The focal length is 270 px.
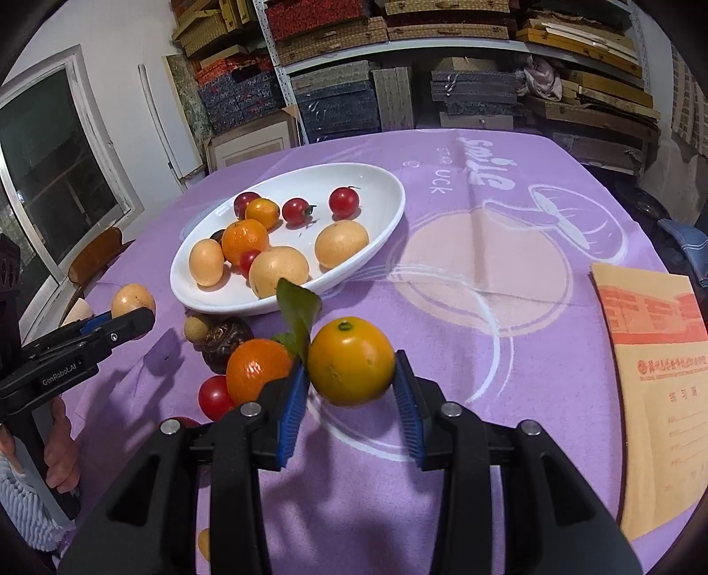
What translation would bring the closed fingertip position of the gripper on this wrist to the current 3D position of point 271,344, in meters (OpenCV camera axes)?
(-0.044, -0.007, 0.015)

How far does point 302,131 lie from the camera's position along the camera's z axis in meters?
1.21

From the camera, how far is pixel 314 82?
1029 millimetres

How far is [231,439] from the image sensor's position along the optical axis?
0.06 metres

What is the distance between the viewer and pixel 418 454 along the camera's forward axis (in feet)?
0.22

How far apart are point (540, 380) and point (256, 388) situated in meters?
0.16

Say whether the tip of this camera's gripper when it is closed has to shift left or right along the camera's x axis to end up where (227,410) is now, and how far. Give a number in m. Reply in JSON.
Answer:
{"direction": "left", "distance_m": 0.074}

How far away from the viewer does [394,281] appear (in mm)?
207

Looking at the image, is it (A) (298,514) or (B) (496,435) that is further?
(A) (298,514)

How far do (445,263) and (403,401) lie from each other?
0.14 metres

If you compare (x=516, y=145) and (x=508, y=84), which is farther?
(x=508, y=84)

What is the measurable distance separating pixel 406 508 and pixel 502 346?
0.359 ft

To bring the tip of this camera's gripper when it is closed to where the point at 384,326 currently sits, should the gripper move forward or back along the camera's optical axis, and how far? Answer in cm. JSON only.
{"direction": "forward", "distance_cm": 5.1}

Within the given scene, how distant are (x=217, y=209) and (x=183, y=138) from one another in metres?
1.42

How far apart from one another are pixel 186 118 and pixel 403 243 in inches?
66.56

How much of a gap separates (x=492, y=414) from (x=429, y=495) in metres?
0.06

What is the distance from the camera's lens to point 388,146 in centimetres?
46.7

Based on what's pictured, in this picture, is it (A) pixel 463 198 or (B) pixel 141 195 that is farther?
(B) pixel 141 195

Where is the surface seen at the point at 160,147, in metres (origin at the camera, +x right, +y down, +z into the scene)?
(-1.052, -0.799, 1.084)

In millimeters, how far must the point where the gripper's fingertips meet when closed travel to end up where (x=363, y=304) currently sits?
75

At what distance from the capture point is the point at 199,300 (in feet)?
0.73

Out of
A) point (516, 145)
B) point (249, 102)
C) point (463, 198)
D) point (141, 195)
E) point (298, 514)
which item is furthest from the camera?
point (249, 102)

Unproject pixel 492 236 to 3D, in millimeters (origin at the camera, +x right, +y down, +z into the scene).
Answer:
(130, -49, 220)

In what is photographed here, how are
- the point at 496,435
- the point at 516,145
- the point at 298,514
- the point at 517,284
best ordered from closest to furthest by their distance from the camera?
the point at 496,435
the point at 298,514
the point at 517,284
the point at 516,145

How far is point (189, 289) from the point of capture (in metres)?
0.23

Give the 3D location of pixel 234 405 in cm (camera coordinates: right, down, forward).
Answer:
(-6.9, 6.8, 14.1)

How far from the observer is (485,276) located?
189 millimetres
